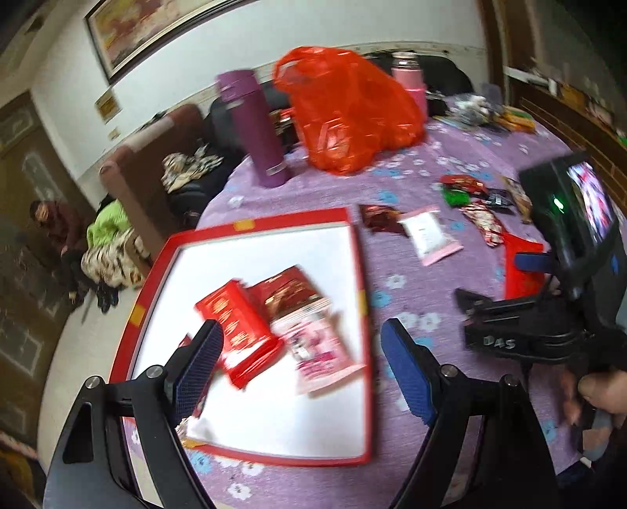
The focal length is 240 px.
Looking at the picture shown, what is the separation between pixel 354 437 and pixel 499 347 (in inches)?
4.60

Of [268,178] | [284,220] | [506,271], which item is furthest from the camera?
[268,178]

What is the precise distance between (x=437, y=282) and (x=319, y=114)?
0.343m

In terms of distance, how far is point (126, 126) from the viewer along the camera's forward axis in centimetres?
156.9

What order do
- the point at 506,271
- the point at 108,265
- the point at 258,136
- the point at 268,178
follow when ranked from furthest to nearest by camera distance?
the point at 108,265
the point at 268,178
the point at 258,136
the point at 506,271

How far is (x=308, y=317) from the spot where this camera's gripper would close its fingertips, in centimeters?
6.2

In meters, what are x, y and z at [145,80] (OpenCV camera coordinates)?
(-1.299, -1.469, 1.275)

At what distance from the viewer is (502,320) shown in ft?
0.343

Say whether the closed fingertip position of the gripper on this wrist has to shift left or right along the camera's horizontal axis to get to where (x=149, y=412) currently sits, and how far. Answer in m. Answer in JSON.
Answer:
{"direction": "left", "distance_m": 0.045}

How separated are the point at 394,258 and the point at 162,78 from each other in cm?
215.8

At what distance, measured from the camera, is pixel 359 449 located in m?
0.129

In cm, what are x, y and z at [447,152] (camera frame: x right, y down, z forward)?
(26.4, -19.0, 35.0)

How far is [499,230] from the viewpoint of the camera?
0.691 feet

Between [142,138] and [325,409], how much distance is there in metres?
1.458

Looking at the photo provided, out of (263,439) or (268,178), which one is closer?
(263,439)

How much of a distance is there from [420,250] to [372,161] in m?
0.223

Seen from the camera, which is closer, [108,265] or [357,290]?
[357,290]

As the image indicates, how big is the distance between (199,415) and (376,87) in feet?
1.713

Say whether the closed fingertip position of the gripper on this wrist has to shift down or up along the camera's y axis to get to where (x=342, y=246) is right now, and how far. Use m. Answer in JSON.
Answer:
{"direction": "up", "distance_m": 0.047}

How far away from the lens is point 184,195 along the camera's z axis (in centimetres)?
117.5

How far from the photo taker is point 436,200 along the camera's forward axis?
0.287 meters

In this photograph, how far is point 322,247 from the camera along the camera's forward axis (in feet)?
0.910

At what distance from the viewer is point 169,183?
45.63 inches

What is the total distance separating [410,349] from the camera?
0.082 meters

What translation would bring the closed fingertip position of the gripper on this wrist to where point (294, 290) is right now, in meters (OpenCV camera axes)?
(-0.007, -0.005, 0.082)

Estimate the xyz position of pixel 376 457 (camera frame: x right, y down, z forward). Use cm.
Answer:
(5.3, 14.4, 12.3)
